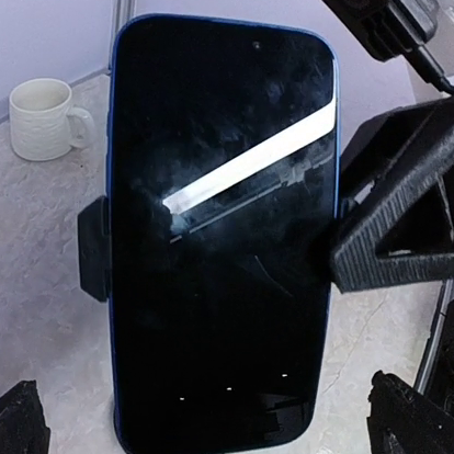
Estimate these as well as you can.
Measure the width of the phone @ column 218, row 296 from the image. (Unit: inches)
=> about 2.5 inches
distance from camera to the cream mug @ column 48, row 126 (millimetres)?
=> about 484 millimetres
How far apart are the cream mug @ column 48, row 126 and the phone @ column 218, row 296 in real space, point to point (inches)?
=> about 17.7 inches
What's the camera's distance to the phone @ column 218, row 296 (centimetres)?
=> about 11.2 centimetres
